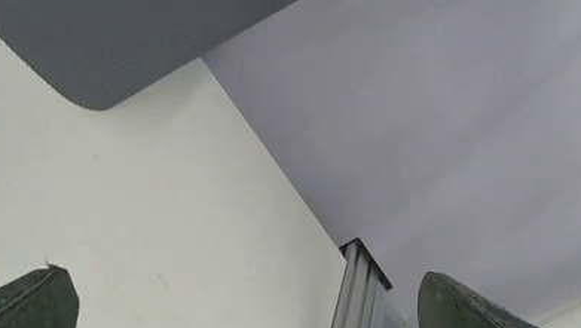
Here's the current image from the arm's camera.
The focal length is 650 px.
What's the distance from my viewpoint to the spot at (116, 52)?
The spot at (116, 52) is at a depth of 0.498 meters.
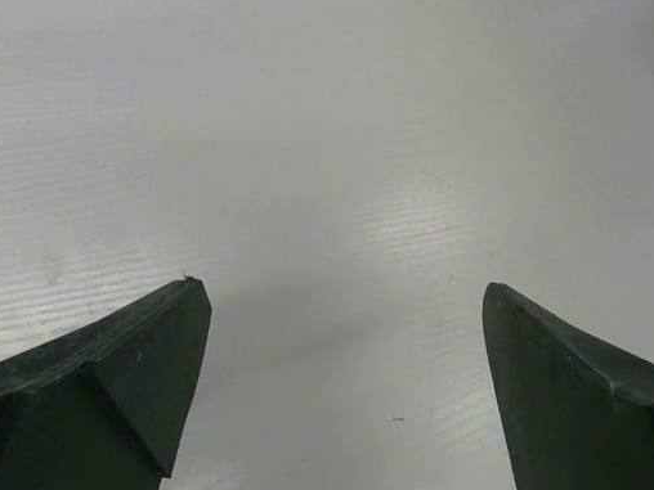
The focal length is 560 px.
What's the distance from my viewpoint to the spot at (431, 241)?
The spot at (431, 241) is at a depth of 0.283 meters.
